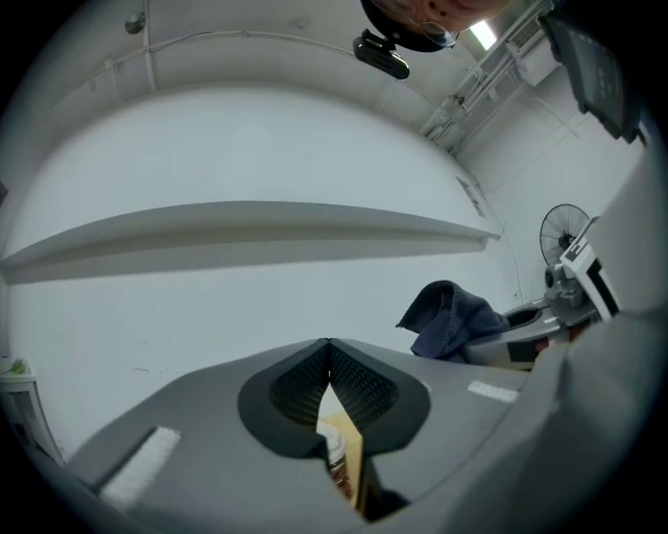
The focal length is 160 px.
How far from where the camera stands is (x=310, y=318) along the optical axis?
0.553 m

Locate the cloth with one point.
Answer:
(452, 320)

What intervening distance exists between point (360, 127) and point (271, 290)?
4.149ft

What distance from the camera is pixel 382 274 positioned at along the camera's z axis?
735 mm

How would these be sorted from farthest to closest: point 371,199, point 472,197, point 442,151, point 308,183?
point 442,151 > point 472,197 > point 371,199 > point 308,183

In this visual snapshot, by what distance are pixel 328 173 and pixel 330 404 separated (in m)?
0.899

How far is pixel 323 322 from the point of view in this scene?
562mm

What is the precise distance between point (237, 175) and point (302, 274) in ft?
1.422

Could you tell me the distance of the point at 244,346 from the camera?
44.4 cm

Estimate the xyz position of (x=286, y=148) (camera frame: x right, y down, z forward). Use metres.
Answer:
(-0.206, -0.518, 0.584)

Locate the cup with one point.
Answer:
(336, 453)

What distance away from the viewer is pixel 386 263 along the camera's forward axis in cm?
76.6

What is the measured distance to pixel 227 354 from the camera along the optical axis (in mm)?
414

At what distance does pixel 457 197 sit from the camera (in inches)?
44.11

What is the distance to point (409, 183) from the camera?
2.735 ft

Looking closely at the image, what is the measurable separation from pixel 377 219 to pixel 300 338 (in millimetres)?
601

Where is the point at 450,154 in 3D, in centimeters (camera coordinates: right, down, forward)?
(187.7, -179.0, 186.9)

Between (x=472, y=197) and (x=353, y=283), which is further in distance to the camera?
(x=472, y=197)

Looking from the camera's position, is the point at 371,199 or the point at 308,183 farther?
the point at 371,199
